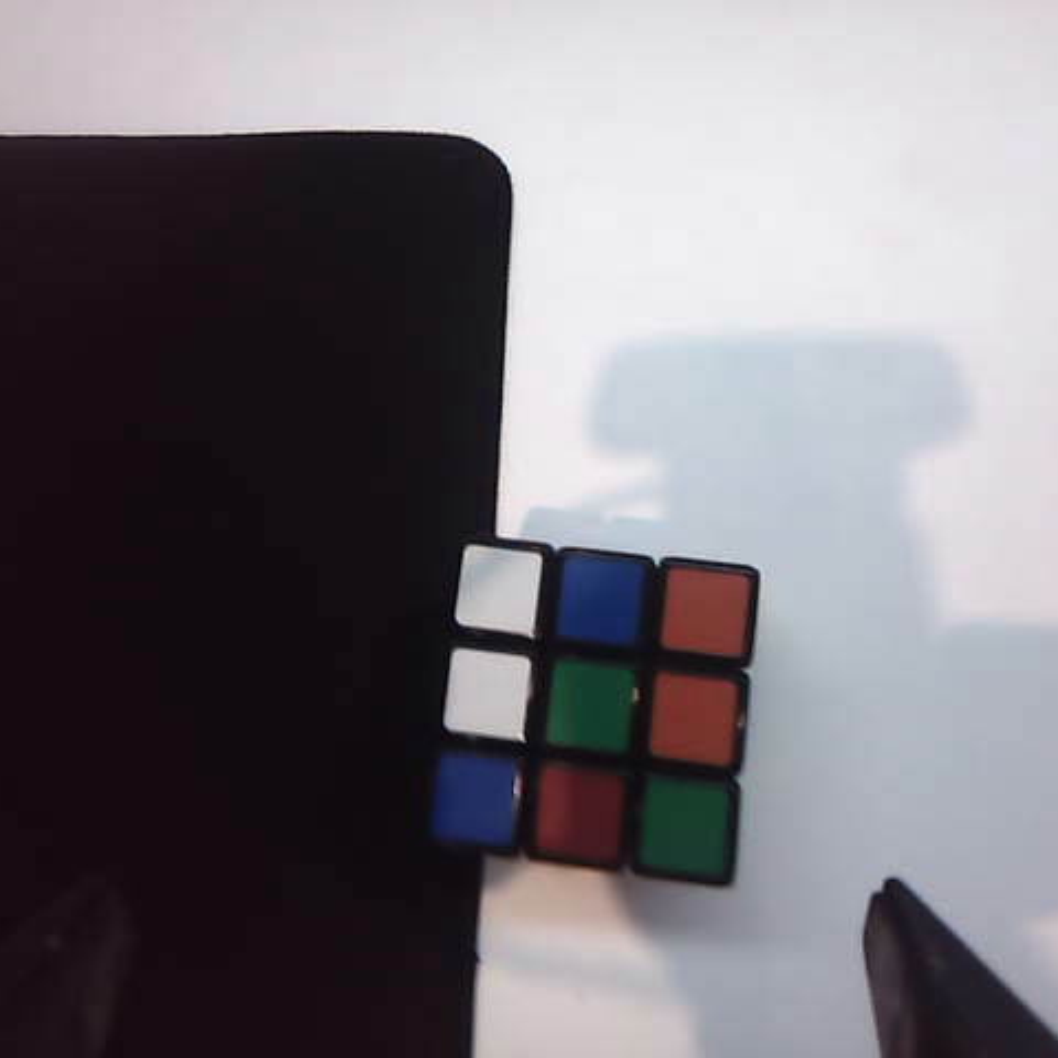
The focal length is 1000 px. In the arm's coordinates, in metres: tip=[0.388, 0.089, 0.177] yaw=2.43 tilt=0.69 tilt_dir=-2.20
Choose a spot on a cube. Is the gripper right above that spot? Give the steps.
Cube: at (596, 708)
Spot straight below the gripper: (583, 799)
Offset right in the picture ~ 0.002 m
Offset up in the picture ~ 0.016 m
Picture right, in the arm's axes = (cos(yaw), sin(yaw)) = (cos(2.43), sin(2.43)) = (-0.757, 0.653)
Picture up, in the arm's axes = (-sin(yaw), cos(yaw)) = (-0.653, -0.757)
Move = offset right * picture right + offset up * picture up = 0.002 * (-0.757, 0.653) + 0.016 * (-0.653, -0.757) = (-0.012, -0.011) m
New position = tip + move = (0.388, 0.089) + (-0.012, -0.011) = (0.376, 0.078) m
Length of the move = sqrt((-0.012)**2 + (-0.011)**2) = 0.016 m
Lined up (within 0.02 m)? 0.016 < 0.02, so yes
